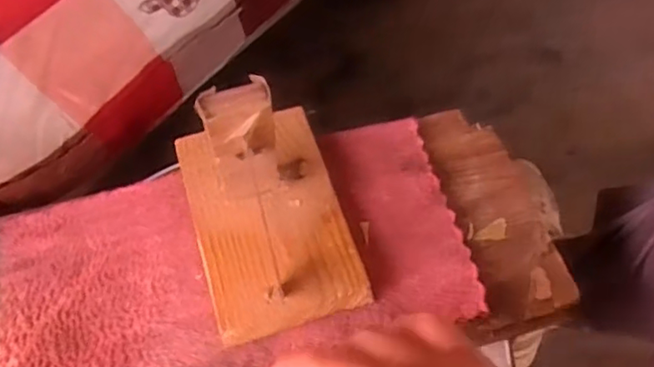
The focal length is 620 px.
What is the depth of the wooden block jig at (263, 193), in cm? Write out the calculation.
Endpoints: (210, 88), (287, 328)
Actual span ≈ 14.0 cm
Span in the image = √((287 - 210)² + (328 - 88)²) = 252 px
Distance = focal length × actual span / span in the image = 620 × 14.0 / 252 = 34.4 cm
